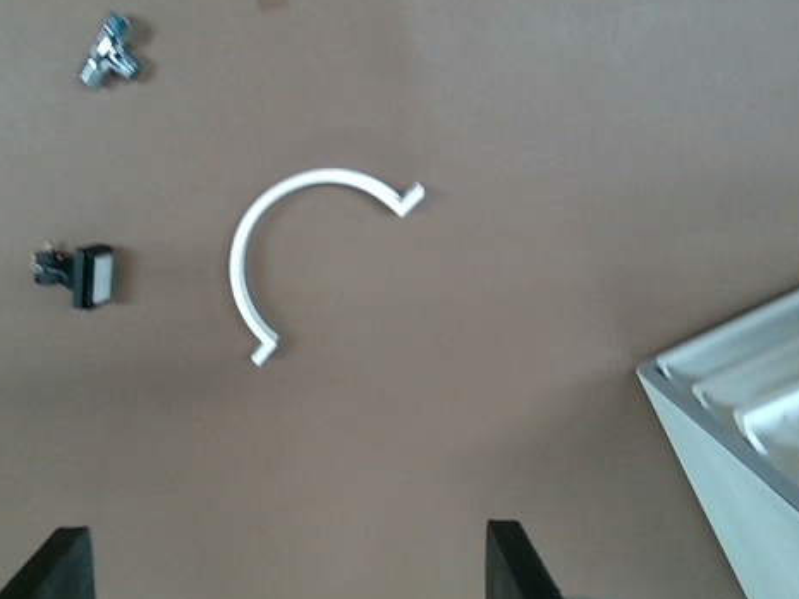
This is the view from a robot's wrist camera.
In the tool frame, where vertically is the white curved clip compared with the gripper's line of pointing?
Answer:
up 93 mm
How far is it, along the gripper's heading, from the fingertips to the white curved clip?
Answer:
around 370 mm
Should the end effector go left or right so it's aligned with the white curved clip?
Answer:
right
